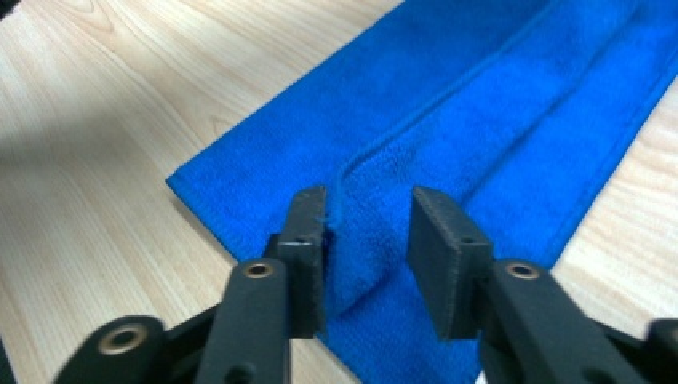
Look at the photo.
### I need to know: is the point at (650, 116) nearer the camera than the point at (72, 351) is?
nope

### Is it the point at (418, 362) or the point at (194, 224) that's closer to the camera?
the point at (418, 362)

### Guess how far the point at (456, 266) is from the lens.
7.2 cm

### Camera distance of the point at (459, 124)?
16.5 cm

### does the camera sit more than 4 cm from the point at (98, 349)
yep

